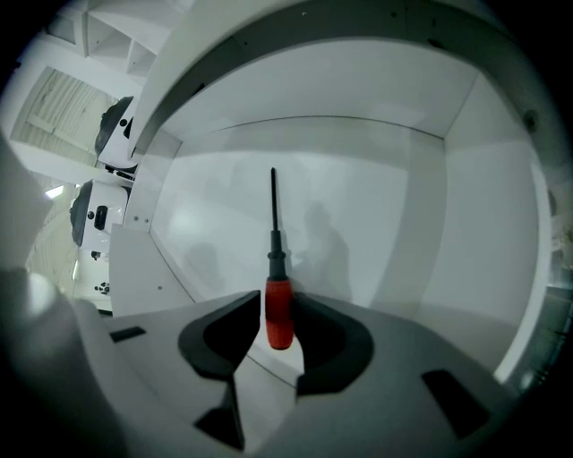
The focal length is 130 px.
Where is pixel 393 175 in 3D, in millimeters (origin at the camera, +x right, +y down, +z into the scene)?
(95, -45, 91)

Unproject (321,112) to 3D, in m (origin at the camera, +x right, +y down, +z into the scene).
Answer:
(0.046, -0.129, 0.119)

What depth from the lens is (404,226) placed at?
0.084m

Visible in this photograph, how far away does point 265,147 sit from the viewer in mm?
154

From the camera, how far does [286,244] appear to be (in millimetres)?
125

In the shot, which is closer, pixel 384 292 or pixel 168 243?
pixel 384 292

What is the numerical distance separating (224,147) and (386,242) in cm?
25.0

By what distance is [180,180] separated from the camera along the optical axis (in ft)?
0.831

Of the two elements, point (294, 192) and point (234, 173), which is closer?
point (294, 192)

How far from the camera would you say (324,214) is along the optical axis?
0.114 m

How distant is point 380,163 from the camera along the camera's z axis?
0.315 feet

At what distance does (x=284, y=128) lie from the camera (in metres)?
0.146

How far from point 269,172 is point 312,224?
0.078m

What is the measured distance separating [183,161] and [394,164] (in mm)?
394

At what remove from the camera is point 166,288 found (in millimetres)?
173

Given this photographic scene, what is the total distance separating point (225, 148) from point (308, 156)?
14.6cm

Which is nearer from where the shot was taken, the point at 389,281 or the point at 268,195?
the point at 389,281

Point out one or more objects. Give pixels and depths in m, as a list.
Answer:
- open white drawer [357, 205]: 0.102 m
- screwdriver [278, 314]: 0.096 m
